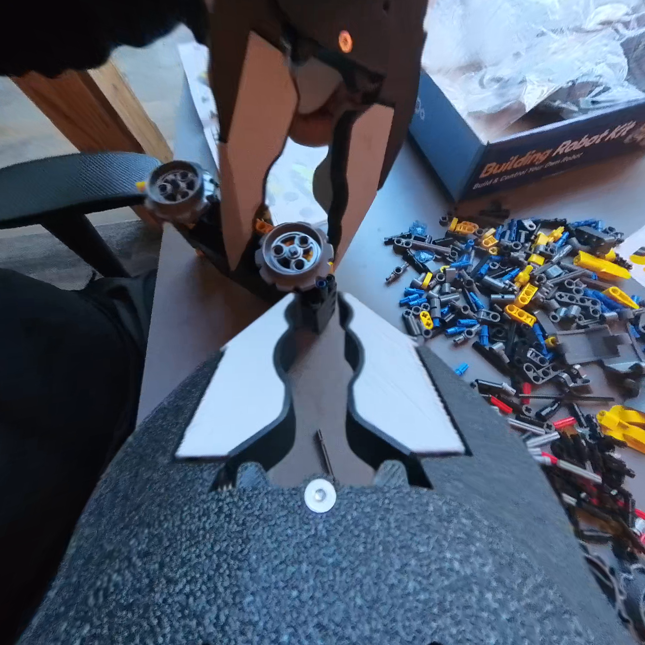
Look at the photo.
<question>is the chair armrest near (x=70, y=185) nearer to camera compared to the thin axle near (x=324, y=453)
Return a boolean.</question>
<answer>false</answer>
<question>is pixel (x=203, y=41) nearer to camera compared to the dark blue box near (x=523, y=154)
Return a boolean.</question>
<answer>true</answer>
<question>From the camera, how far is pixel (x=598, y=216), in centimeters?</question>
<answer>roughly 24.5 cm</answer>
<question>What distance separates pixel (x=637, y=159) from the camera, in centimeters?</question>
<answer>roughly 26.5 cm</answer>
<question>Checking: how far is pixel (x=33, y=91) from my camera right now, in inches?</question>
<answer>roughly 26.2 in</answer>
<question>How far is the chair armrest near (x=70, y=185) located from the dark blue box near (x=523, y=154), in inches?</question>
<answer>roughly 18.9 in</answer>
